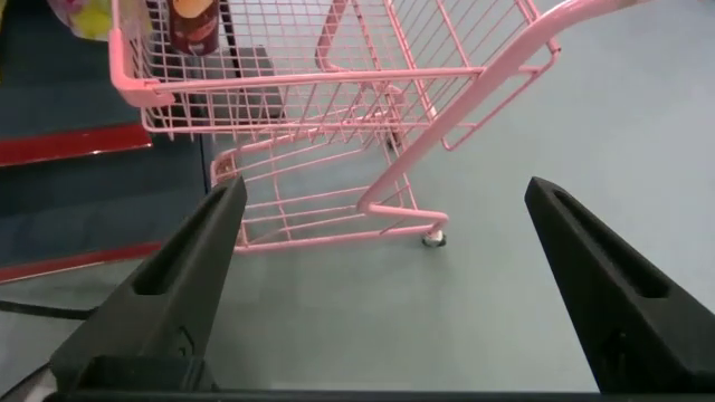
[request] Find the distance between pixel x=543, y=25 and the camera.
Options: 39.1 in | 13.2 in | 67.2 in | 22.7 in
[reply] 13.2 in
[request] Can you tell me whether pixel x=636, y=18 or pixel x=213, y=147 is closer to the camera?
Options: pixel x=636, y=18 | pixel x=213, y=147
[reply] pixel x=213, y=147
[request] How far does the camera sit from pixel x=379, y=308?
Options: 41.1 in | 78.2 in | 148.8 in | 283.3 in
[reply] 41.1 in
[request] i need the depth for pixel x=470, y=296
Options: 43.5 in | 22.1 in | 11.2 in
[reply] 43.5 in
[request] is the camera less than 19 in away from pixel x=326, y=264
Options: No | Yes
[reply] No
